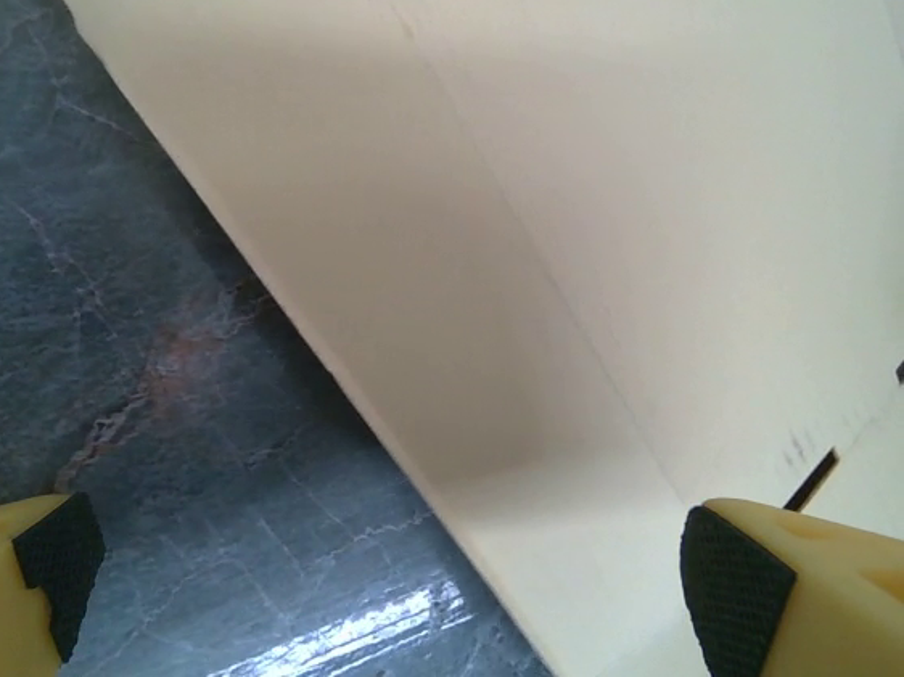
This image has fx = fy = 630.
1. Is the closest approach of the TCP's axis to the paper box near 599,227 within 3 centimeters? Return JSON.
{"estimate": false}
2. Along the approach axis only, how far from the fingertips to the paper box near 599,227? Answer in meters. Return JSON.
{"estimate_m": 0.061}
